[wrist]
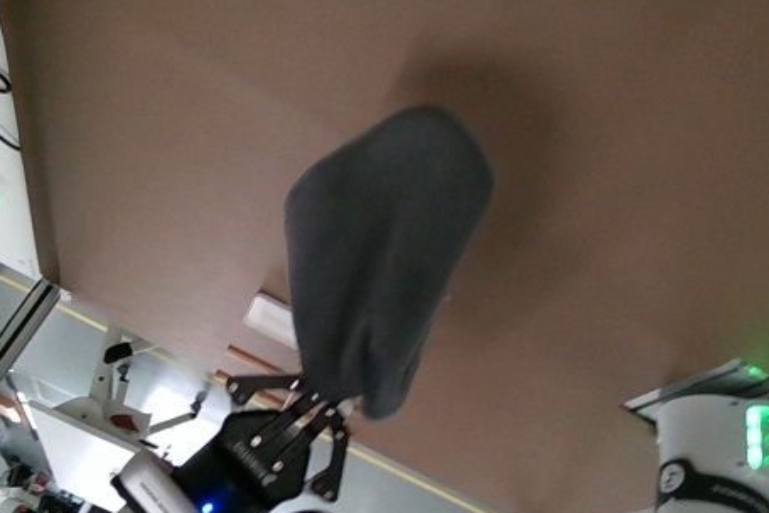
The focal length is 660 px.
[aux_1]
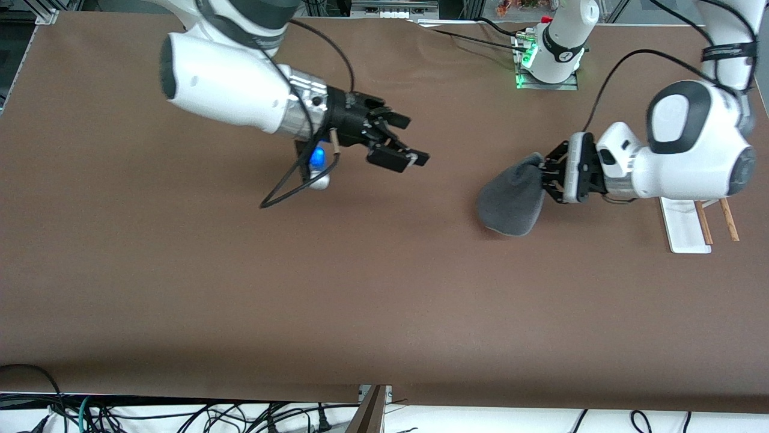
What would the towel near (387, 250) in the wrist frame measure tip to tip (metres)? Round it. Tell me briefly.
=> 0.27 meters.
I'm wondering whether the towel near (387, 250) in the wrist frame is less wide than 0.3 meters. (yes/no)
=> Yes
